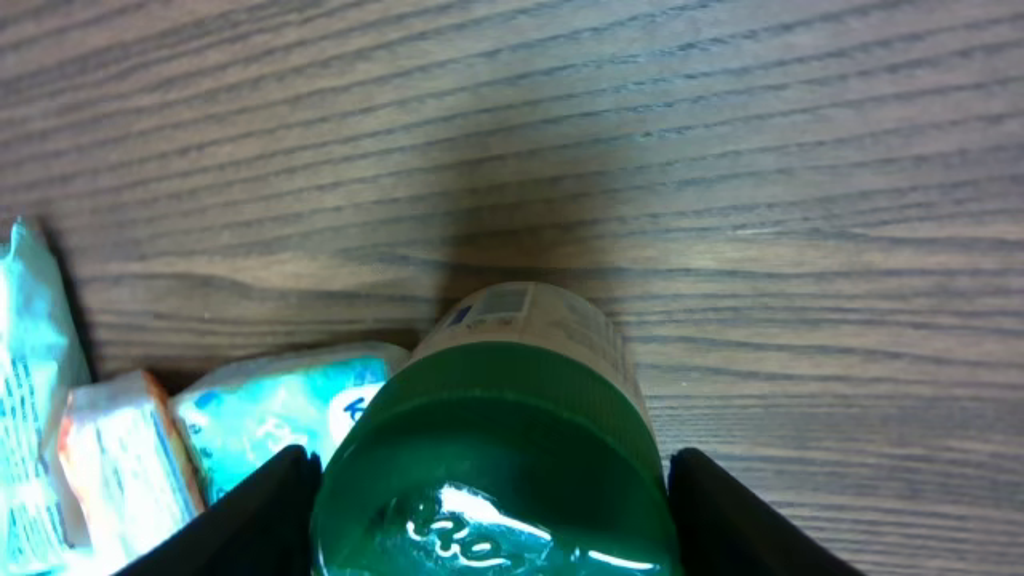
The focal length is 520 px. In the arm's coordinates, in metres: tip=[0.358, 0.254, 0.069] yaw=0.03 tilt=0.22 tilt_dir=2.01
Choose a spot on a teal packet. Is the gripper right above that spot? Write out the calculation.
Teal packet: at (272, 402)
Spot straight below the gripper: (506, 476)
Offset right in the picture ≈ -0.075 m
Offset up in the picture ≈ -0.013 m, ignoring height (the point only appears above the landing spot because of the viewpoint)
Picture right, in the arm's axes = (cos(yaw), sin(yaw)) = (cos(0.03), sin(0.03)) = (1.000, 0.030)
Picture up, in the arm's axes = (-sin(yaw), cos(yaw)) = (-0.030, 1.000)
Move = offset right * picture right + offset up * picture up = -0.075 * (1.000, 0.030) + (-0.013) * (-0.030, 1.000) = (-0.075, -0.015) m
Goal = tip + move = (0.358, 0.254) + (-0.075, -0.015) = (0.283, 0.239) m
Distance to move = sqrt((-0.075)^2 + (-0.015)^2) = 0.076 m
Lined up (within 0.02 m)? 0.076 >= 0.02, so no
